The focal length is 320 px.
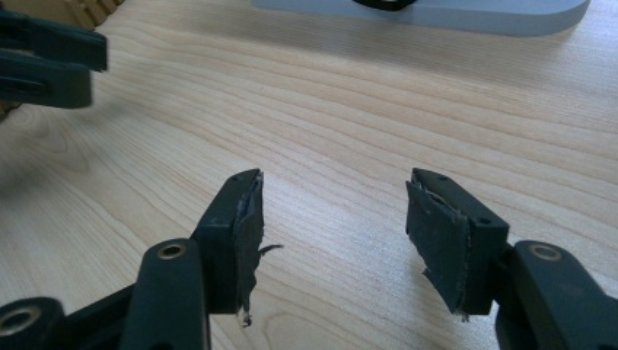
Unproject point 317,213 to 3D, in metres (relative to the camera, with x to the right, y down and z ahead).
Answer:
(0.004, 0.018, 0.146)

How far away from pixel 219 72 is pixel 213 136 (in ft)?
0.207

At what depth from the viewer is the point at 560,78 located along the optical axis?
148mm

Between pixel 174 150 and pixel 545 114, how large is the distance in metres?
0.199

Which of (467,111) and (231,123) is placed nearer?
(467,111)

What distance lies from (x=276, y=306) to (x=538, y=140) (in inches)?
5.17

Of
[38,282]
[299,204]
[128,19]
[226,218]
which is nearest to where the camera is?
[226,218]

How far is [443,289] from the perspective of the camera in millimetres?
81

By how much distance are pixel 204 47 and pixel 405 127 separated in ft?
0.600

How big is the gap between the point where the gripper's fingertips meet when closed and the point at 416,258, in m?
0.043

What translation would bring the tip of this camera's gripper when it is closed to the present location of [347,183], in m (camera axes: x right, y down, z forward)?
(0.010, -0.005, 0.038)

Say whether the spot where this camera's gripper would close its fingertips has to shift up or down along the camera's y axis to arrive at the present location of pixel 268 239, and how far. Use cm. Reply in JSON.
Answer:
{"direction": "down", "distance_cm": 2.1}

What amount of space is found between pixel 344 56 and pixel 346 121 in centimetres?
5.6

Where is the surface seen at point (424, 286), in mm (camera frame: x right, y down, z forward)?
(44, 41, 117)

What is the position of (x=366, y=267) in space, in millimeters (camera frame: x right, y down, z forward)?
(24, 37, 127)

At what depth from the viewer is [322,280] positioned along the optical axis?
0.423ft

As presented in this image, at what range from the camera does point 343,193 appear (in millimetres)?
148

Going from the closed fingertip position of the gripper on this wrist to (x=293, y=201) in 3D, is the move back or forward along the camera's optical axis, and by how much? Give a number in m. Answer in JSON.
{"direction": "forward", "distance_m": 0.041}

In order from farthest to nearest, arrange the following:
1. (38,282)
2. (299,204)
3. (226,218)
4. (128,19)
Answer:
1. (128,19)
2. (38,282)
3. (299,204)
4. (226,218)

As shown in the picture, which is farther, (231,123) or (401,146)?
(231,123)

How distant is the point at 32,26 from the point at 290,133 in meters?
0.174

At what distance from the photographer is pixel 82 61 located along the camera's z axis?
0.208 meters

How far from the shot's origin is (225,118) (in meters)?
0.200

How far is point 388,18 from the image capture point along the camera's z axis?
0.206 metres

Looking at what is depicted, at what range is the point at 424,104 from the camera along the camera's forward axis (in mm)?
163

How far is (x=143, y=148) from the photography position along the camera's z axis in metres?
0.208

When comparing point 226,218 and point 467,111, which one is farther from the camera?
point 467,111
